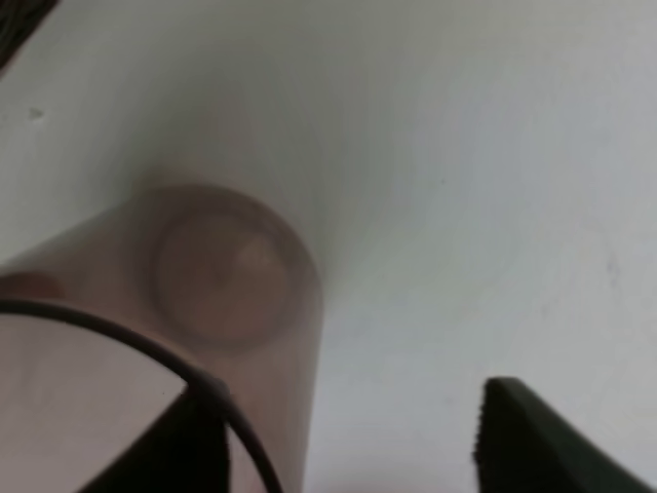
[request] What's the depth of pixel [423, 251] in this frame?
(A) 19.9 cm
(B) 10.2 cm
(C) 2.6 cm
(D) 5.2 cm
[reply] A
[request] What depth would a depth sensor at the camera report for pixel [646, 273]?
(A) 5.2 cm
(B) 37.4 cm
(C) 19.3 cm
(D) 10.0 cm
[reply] C
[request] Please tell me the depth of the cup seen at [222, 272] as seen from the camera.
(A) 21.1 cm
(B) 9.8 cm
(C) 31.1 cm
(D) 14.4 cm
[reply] A
